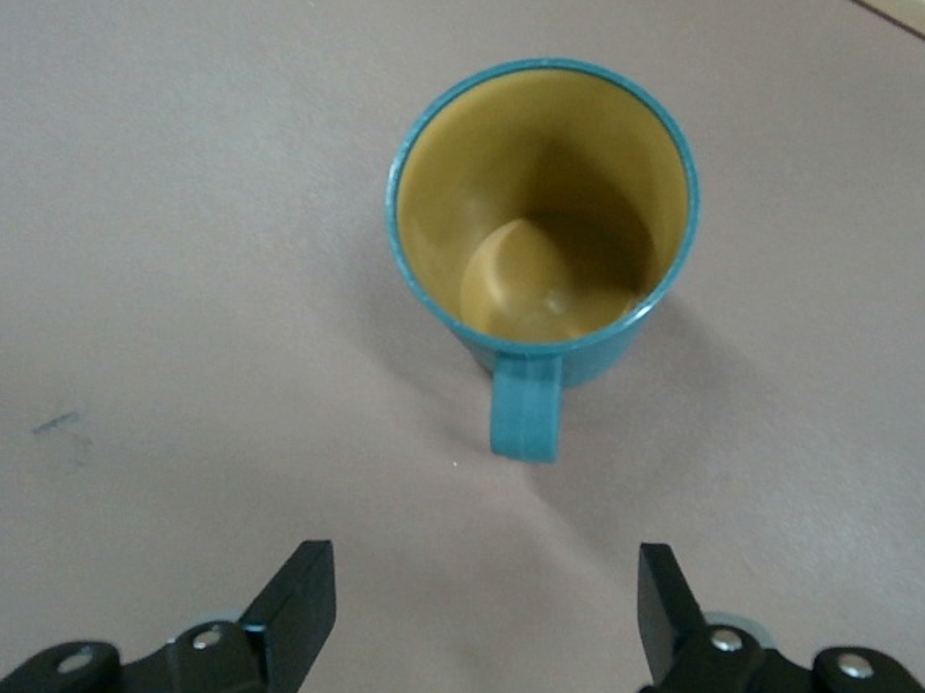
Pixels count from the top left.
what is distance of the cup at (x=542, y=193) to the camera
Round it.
The camera is 25 cm from the cup at (x=542, y=193).
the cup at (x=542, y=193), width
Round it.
About 8 cm across.
